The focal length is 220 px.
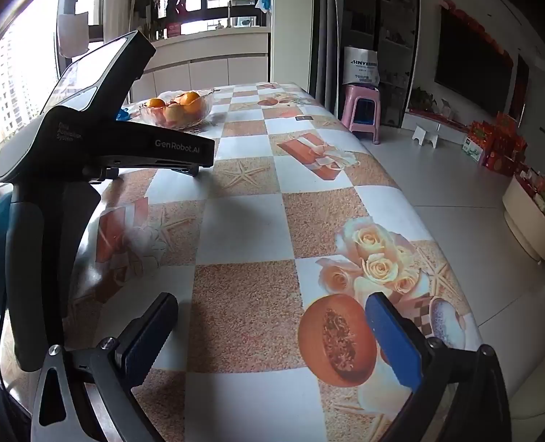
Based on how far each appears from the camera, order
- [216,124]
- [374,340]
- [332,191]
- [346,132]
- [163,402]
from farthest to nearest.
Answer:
[216,124] → [346,132] → [332,191] → [374,340] → [163,402]

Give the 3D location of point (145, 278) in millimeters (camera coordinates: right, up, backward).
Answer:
(-82, -36, -123)

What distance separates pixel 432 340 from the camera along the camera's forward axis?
5.8 centimetres

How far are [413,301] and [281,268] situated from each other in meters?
0.085

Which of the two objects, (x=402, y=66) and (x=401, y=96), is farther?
(x=401, y=96)

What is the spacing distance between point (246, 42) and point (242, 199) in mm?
1610

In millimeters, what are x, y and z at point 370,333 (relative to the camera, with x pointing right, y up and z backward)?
(52, -59, -98)

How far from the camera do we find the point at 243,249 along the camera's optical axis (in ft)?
0.464

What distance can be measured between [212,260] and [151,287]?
43 millimetres

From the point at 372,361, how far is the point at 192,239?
0.135m

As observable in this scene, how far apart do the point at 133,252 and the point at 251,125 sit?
24.8cm

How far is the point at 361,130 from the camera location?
1.571 m

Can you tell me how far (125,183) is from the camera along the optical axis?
0.659 feet

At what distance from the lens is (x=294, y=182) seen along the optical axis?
7.69 inches

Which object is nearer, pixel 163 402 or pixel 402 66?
pixel 163 402

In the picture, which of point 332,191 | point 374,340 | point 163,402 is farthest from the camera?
point 332,191

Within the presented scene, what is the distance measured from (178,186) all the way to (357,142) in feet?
0.723

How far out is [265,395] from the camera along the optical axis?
0.078 meters

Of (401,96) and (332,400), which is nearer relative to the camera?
(332,400)

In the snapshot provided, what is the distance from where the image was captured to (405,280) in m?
0.118

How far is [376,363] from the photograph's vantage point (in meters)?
0.085

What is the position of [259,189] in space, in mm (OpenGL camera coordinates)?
(-11, 26, -188)

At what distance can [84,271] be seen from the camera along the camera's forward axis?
120 millimetres
